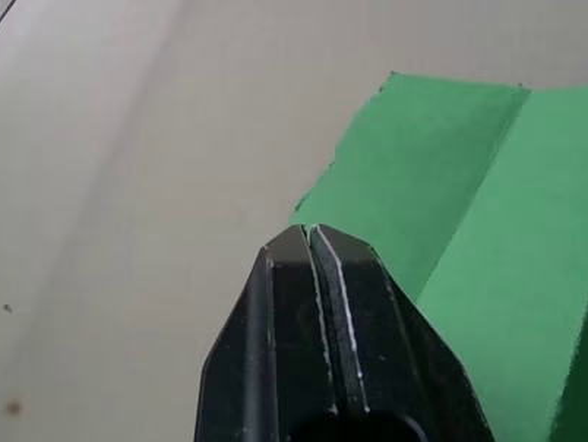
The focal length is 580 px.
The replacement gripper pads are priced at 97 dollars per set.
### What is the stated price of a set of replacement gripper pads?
97 dollars

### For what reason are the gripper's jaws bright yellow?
The gripper's jaws are not yellow; they are black.

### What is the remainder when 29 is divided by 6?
5

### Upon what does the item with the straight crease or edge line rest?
A pale, flat surface

### Given the spot at pixel (454, 280) and the spot at pixel (370, 318), return the one farther from the camera.
spot at pixel (454, 280)

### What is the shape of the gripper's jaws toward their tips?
Tapered, narrowing toward the tips

### What's the range from the camera to the spot at (528, 227) (millimeters)? Digits only.
116

